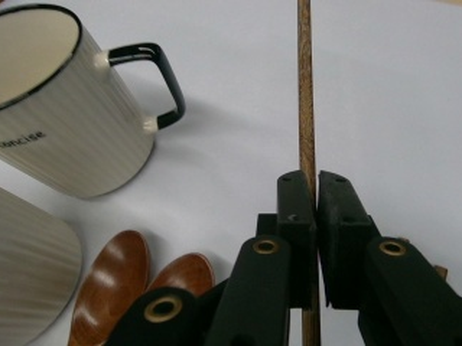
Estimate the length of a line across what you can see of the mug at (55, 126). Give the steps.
Real size: about 9.4 cm
Opposite edges: (35, 178), (91, 37)
Size in pixels = sqrt((91 - 35)^2 + (178 - 37)^2) = 152 px
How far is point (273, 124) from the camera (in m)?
0.247
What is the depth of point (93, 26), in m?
0.337
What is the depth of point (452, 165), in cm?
21.3
